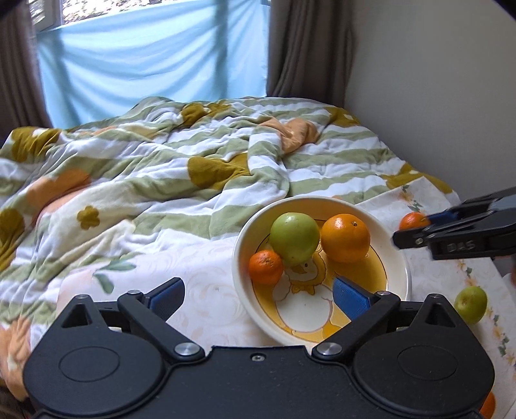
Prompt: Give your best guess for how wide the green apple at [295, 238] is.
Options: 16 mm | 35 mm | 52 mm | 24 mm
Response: 52 mm

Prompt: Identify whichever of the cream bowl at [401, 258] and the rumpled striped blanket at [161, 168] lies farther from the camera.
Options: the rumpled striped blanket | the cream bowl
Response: the rumpled striped blanket

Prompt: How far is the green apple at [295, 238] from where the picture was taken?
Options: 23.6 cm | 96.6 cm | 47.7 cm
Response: 23.6 cm

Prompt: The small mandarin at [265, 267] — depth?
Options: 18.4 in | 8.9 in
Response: 8.9 in

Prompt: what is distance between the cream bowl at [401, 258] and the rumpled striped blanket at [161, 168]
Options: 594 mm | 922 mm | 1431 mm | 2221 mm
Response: 594 mm

